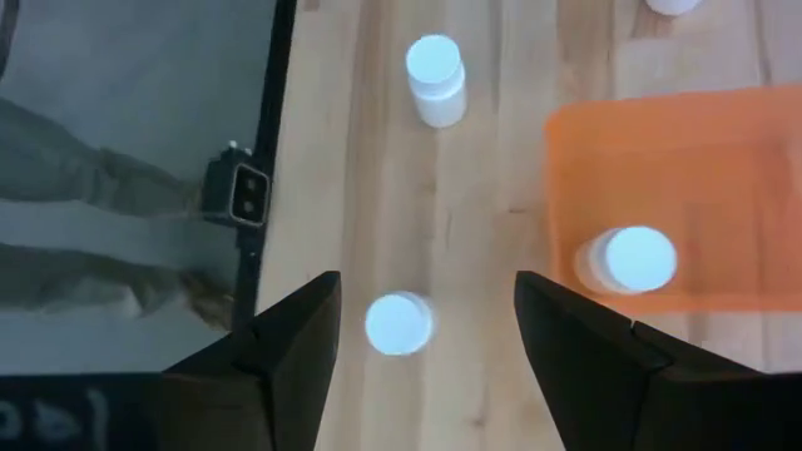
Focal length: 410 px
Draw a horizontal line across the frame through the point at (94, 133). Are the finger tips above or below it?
Below.
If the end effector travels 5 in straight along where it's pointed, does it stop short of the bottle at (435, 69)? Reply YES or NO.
YES.
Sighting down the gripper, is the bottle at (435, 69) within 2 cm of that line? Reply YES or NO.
NO.
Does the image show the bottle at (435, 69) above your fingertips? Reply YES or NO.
YES.
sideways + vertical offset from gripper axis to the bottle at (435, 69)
Right: 0.5 in, up: 2.2 in.
